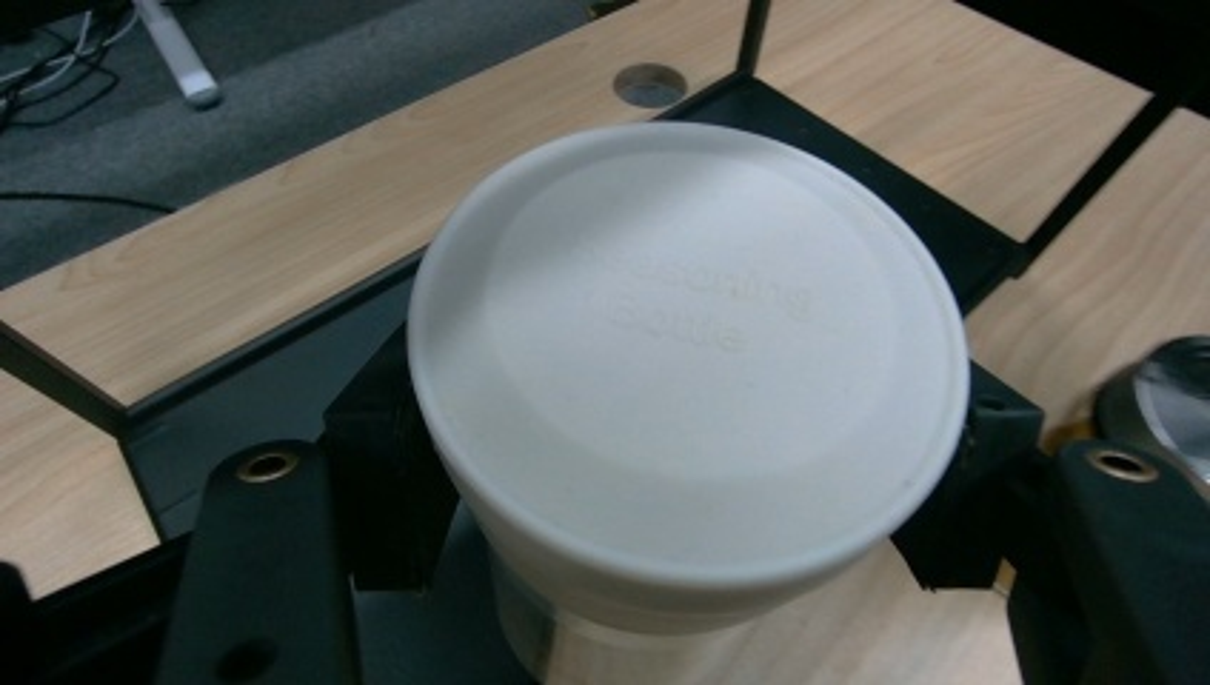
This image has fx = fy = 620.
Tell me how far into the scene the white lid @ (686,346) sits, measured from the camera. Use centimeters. 6.9 cm, roughly.
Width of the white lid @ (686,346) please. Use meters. roughly 0.062 m
